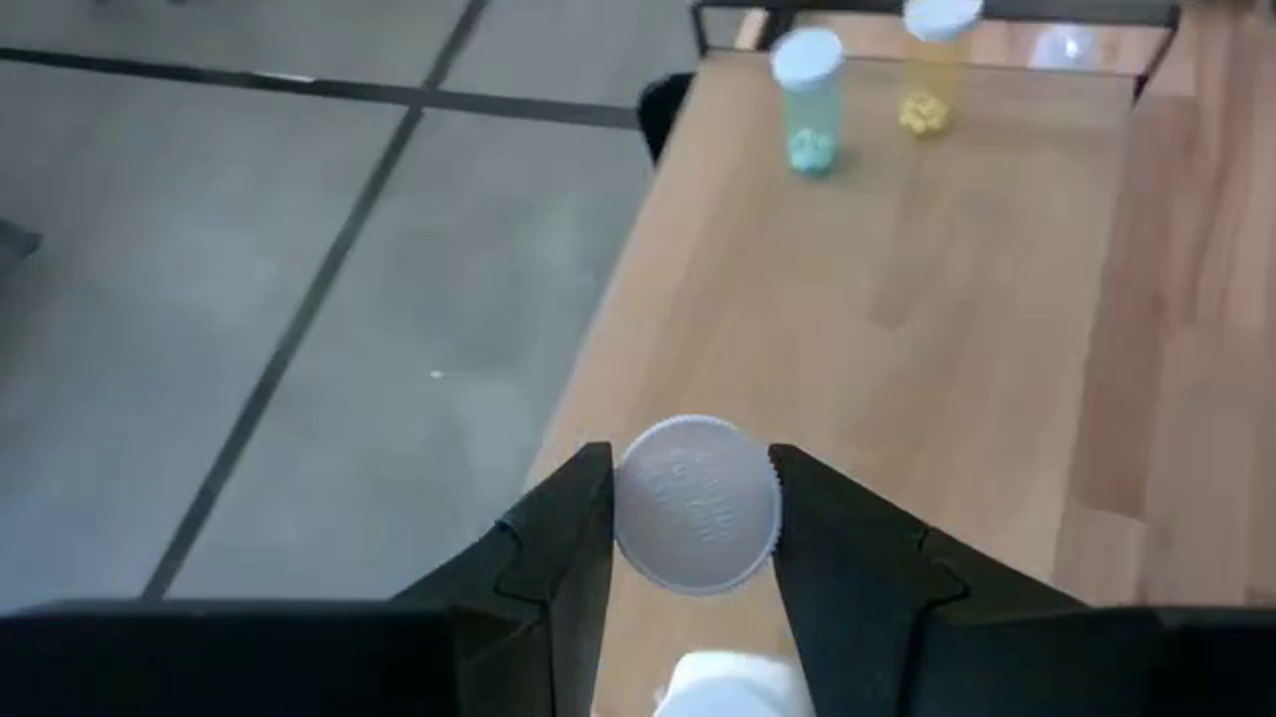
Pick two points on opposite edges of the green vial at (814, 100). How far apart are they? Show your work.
Real size ≈ 2.5 cm
Endpoints: (784, 100), (842, 100)
Size in the image = 842 - 784 = 58 px
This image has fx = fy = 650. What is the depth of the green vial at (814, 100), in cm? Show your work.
Distance = focal length · real size / size in the image = 650 · 2.5 / 58 = 28.0 cm
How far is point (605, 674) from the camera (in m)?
0.242
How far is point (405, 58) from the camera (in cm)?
202.4
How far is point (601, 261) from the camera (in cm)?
150.9
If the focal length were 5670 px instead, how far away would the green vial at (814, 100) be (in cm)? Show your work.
Distance = focal length · real size / size in the image = 5670 · 2.5 / 58 = 244.4 cm
